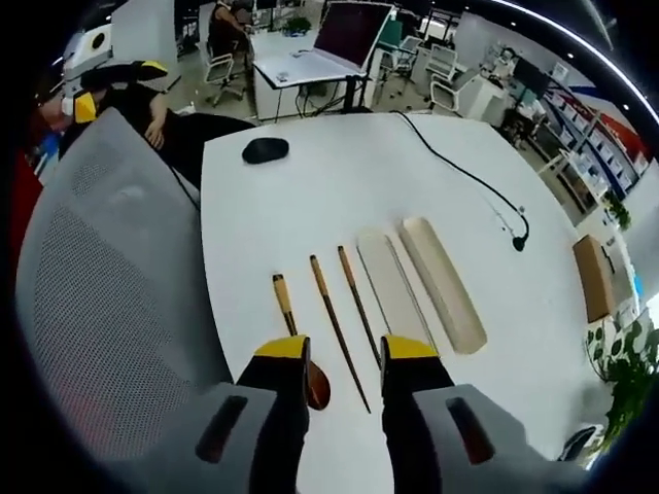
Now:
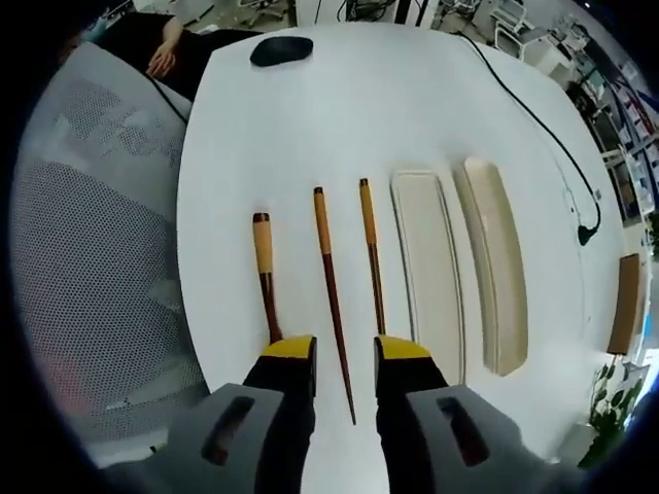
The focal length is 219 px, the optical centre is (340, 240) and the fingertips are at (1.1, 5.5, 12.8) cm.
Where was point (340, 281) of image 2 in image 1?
[337, 311]
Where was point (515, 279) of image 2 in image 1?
[458, 290]
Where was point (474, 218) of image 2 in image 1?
[416, 257]
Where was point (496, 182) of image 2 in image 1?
[428, 231]
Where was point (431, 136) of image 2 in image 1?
[380, 208]
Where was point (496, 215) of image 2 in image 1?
[433, 251]
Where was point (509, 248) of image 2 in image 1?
[448, 271]
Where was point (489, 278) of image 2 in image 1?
[437, 294]
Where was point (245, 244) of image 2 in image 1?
[269, 295]
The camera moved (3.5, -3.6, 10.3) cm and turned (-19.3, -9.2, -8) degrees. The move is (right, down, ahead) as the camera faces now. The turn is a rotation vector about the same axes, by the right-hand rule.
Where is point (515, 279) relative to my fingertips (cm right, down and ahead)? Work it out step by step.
In image 1: (458, 290)
Lens distortion: large, but it mostly cancels out here
Without the rotation = (458, 290) rotated by (19.3, 9.2, 8) degrees = (499, 236)
Disparity in y = 236 − 279 = -43 px
Pixels from centre = 236 − 240 = -4 px
Depth = (focal length × move down − pixels from centre × move ahead) ÷ disparity = (219 × (-3.6) − (-4) × 10.3) ÷ (-43) = (-788.4 − (-41.2)) ÷ (-43) = -747.2 ÷ (-43) = 17.4 cm
Right of the camera ≈ 18.6 cm
Down from the camera ≈ 4.1 cm
Offset = (right, down, depth) − fingertips = (18.6, 4.1, 17.4) − (1.1, 5.5, 12.8) = (17.5, -1.4, 4.6) cm
Would closing now pinch that exact spot? no
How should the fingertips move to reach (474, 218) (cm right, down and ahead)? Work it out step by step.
In image 1: (416, 257)
Lens distortion: too large to triangulate
Depth ≈ 19.4 cm
Right of the camera ≈ 13.8 cm
Down from the camera ≈ -2.3 cm
Offset = (right, down, depth) − fingertips = (13.8, -2.3, 19.4) − (1.1, 5.5, 12.8) = (12.7, -7.8, 6.6) cm
Would closing now pinch that exact spot? no
